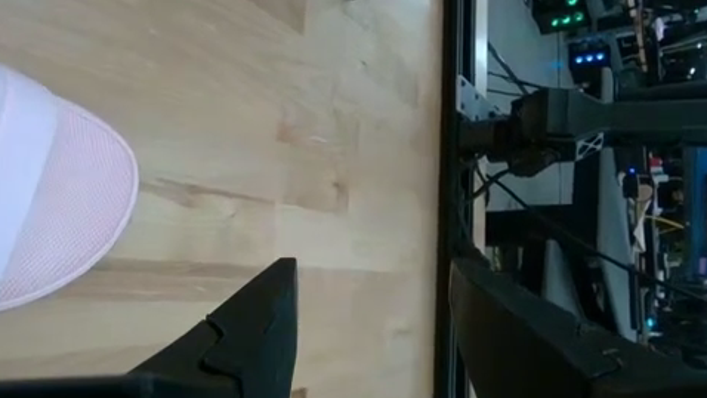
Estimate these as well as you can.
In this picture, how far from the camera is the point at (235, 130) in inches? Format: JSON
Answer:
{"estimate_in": 13.0}
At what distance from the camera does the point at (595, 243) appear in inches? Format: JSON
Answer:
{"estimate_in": 33.6}
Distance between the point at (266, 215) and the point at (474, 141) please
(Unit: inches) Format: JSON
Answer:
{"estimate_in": 14.2}
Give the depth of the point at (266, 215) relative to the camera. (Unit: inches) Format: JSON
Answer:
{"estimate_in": 14.0}
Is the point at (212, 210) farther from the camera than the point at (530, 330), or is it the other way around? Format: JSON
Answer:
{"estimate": "point at (212, 210)"}
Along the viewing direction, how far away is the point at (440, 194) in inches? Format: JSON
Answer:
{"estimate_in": 24.8}
